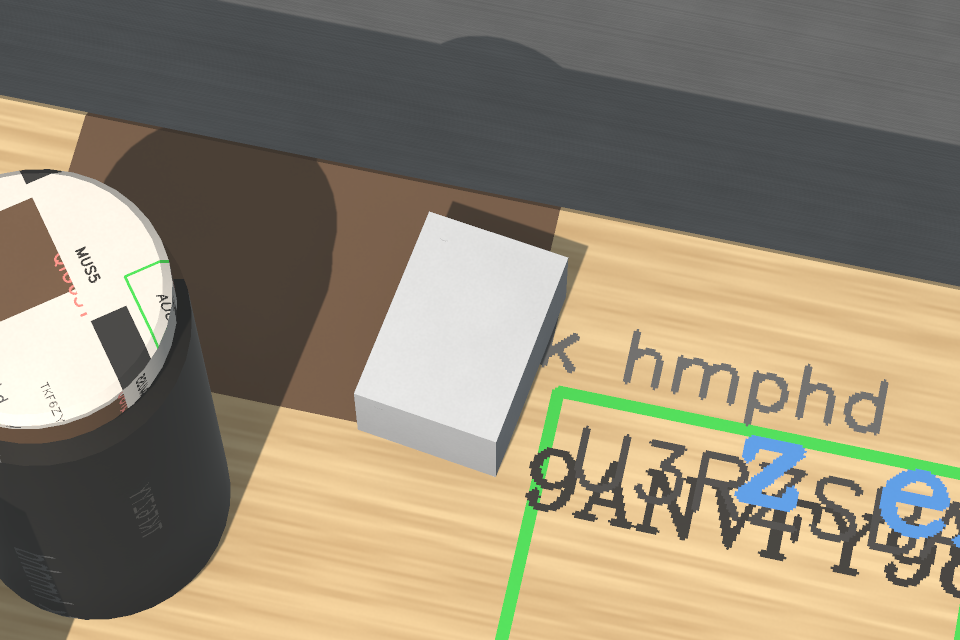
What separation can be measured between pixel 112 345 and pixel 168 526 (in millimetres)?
90

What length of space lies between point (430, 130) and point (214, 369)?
1.899ft

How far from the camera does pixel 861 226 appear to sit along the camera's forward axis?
1392 millimetres

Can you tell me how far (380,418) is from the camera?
2.661ft

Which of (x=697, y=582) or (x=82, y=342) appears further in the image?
(x=697, y=582)

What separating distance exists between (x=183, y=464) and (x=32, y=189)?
8.3 centimetres

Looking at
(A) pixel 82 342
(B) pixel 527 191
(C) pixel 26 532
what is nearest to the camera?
(A) pixel 82 342

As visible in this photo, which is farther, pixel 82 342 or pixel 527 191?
pixel 527 191

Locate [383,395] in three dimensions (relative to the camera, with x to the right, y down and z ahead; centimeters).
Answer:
(-2.6, 2.0, 80.1)

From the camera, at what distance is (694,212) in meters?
1.417

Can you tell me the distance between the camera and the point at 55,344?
68.1 cm

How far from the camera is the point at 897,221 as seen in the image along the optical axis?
137.9 centimetres

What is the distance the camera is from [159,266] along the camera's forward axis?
0.689 meters

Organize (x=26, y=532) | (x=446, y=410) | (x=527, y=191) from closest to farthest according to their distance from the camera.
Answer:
(x=26, y=532) < (x=446, y=410) < (x=527, y=191)

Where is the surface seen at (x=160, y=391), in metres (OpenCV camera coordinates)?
(-0.074, 0.016, 0.697)

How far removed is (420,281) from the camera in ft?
2.670

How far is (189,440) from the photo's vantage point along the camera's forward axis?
732 mm

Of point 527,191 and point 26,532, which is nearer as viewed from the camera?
point 26,532

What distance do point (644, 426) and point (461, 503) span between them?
0.180ft

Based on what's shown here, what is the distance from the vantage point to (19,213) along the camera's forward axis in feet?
2.278

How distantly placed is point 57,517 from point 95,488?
0.018 metres

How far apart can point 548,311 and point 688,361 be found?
0.151 ft

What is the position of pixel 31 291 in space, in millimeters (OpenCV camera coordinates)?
(-102, -6, 687)
